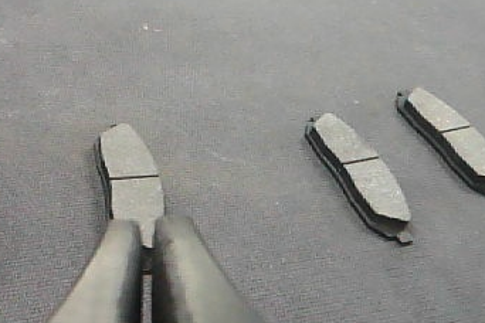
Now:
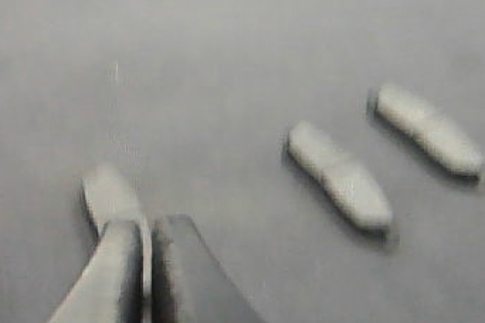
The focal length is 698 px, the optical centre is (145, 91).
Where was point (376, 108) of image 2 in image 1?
[404, 108]
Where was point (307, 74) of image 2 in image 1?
[338, 60]
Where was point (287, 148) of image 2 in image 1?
[309, 135]
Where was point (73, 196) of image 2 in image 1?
[88, 145]
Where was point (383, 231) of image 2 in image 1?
[397, 231]
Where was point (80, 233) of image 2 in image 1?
[92, 184]
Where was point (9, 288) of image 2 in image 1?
[14, 227]
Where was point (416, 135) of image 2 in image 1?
[441, 141]
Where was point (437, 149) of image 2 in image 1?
[463, 154]
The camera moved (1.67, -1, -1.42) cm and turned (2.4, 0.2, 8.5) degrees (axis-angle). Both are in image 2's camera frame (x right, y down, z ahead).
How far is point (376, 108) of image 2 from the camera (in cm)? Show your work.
In image 1: (404, 108)
Lens distortion: small
Without the rotation = (404, 108) rotated by (-2.4, -0.2, -8.5) degrees = (403, 99)
Shift in x = 403 - 376 = 27 px
Pixels from centre = 403 - 145 = 258 px
Depth = (focal length × move right - pixels from centre × move ahead) / shift = (698 × 1.67 - 258 × (-1.42)) / 27 = (1165.66 - (-366.36)) / 27 = 1532.02 / 27 = 56.7 cm
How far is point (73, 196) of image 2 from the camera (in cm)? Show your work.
In image 1: (88, 145)
Lens distortion: small
Without the rotation = (88, 145) rotated by (-2.4, -0.2, -8.5) degrees = (96, 183)
Shift in x = 96 - 73 = 23 px
Pixels from centre = 96 - 145 = -49 px
Depth = (focal length × move right - pixels from centre × move ahead) / shift = (698 × 1.67 - (-49) × (-1.42)) / 23 = (1165.66 - 69.58) / 23 = 1096.08 / 23 = 47.7 cm
